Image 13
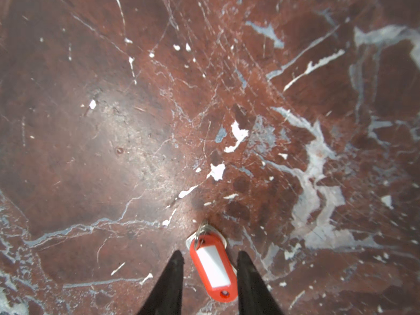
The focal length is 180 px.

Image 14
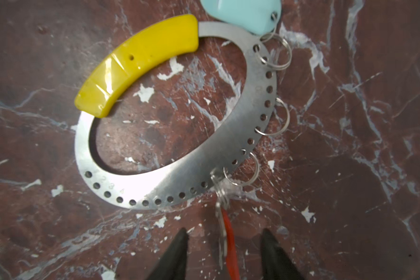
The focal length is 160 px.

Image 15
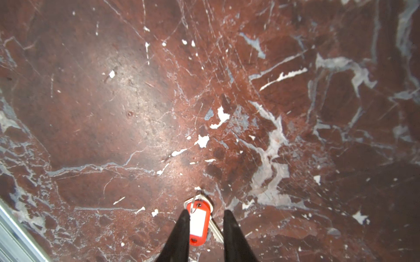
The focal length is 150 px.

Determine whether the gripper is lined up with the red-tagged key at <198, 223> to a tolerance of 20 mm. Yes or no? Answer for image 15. No
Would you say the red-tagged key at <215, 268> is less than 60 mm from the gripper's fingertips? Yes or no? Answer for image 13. Yes
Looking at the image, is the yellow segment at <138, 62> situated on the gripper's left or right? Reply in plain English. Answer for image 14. Confirmed: left.
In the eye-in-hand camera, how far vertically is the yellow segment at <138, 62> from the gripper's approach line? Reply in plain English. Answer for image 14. 85 mm up in the wrist view.
